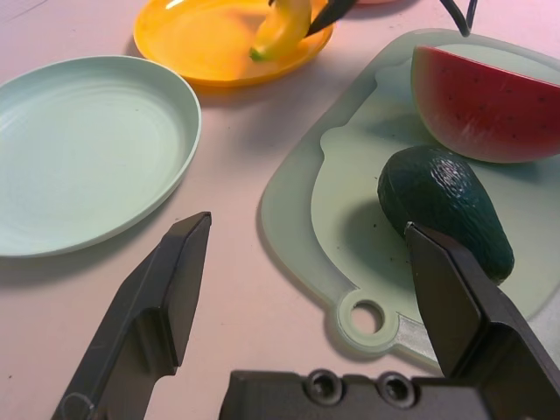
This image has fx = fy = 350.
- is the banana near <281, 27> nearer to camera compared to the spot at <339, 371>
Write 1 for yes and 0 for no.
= 0
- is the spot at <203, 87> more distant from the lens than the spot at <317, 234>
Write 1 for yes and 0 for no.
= 1
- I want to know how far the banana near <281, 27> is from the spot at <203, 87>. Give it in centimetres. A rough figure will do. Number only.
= 8
